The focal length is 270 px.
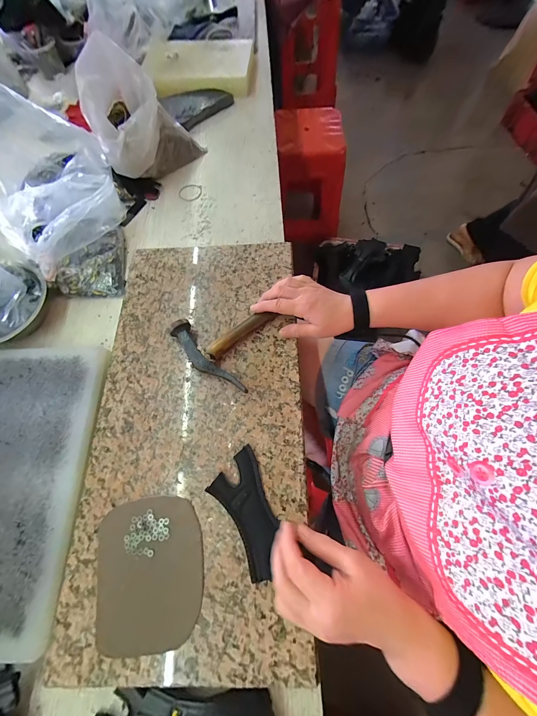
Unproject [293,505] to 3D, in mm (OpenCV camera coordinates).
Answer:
(32, 187, 338)

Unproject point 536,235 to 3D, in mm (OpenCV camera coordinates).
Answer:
(1005, -459, 998)

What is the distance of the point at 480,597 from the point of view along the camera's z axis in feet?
0.602

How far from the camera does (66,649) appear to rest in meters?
0.297

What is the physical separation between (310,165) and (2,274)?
119.8cm

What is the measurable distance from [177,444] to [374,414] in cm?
29.0

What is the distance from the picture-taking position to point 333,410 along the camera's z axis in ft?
1.712

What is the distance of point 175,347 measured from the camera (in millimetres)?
425

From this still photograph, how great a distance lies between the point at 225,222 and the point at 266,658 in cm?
67.7

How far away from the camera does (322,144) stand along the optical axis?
3.744 ft

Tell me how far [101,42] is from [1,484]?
0.739 metres

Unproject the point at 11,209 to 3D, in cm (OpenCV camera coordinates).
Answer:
(-44.2, -25.7, 45.9)

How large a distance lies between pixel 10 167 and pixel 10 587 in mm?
670

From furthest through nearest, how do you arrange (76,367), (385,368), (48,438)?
(385,368) > (76,367) > (48,438)

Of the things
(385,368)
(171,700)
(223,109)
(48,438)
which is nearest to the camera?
(171,700)

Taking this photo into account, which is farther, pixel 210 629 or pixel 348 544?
pixel 348 544

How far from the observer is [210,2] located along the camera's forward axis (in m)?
0.866

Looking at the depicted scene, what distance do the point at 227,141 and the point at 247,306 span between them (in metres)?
0.497

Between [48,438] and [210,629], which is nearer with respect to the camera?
[210,629]

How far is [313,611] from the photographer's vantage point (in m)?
0.234

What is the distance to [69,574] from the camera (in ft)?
1.056

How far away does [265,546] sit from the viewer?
316 mm
